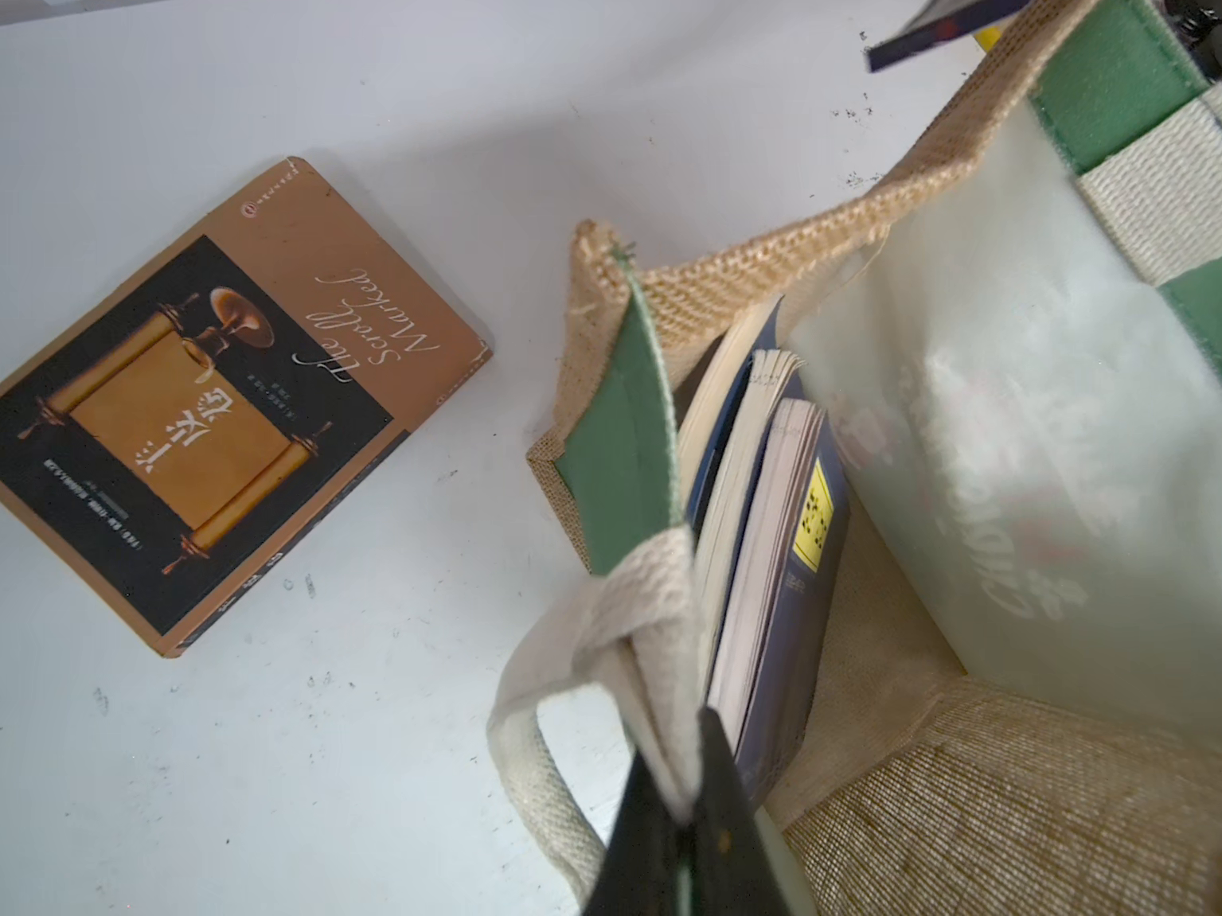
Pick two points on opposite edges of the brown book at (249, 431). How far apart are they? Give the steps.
Actual size ≈ 15.0 cm
Edge pixels: (115, 291), (326, 511)
Size in pixels = √((326 − 115)² + (511 − 291)²) = 305 px
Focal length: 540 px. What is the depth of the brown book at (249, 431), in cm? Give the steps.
Distance from the camera = focal length × actual size / size in pixels = 540 × 15.0 / 305 = 26.6 cm
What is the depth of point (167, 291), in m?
0.281
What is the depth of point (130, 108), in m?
0.322
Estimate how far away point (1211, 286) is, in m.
0.150
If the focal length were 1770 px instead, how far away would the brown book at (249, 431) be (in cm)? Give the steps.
Distance from the camera = focal length × actual size / size in pixels = 1770 × 15.0 / 305 = 87.0 cm
